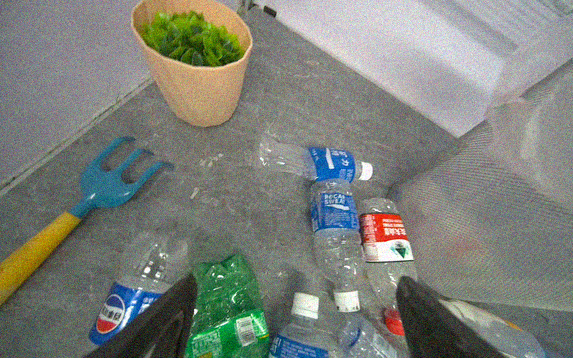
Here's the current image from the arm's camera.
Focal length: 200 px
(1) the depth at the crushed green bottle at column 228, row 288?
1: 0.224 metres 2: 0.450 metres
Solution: 1
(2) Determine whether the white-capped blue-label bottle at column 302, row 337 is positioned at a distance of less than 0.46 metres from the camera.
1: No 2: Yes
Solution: 2
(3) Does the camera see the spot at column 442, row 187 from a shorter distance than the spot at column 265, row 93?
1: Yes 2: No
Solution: 1
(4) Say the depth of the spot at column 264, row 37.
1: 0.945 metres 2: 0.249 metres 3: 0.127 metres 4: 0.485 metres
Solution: 4
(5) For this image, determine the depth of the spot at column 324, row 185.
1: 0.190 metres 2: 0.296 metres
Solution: 2
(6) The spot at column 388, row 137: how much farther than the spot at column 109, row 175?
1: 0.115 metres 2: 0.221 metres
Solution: 2
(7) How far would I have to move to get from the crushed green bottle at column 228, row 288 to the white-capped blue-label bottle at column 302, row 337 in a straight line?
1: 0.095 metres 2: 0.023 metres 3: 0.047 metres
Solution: 1
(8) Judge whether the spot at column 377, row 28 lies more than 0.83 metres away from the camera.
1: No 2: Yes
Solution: 1
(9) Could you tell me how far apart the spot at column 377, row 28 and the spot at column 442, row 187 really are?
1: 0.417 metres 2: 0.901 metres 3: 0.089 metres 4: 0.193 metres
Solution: 1
